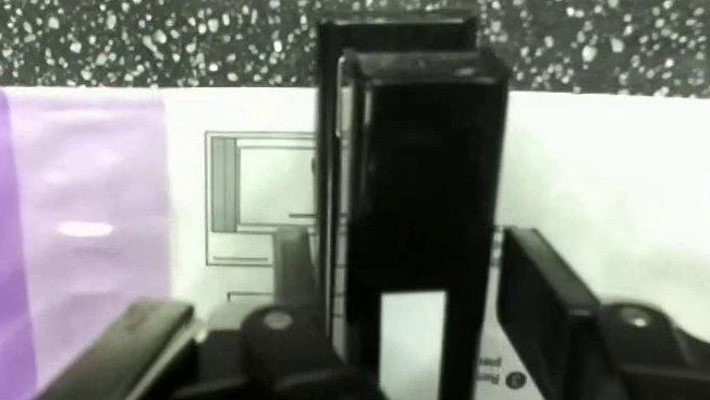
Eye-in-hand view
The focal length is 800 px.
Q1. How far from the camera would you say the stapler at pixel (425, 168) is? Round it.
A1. about 6 in

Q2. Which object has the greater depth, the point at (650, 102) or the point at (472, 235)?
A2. the point at (650, 102)

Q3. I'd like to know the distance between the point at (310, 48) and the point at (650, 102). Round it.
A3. about 3 in

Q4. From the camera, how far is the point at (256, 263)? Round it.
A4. about 8 in

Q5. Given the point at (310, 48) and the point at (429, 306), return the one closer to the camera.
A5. the point at (429, 306)

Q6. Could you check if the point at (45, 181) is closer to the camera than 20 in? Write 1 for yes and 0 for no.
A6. 1

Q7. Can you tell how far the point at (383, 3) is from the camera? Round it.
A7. about 7 in

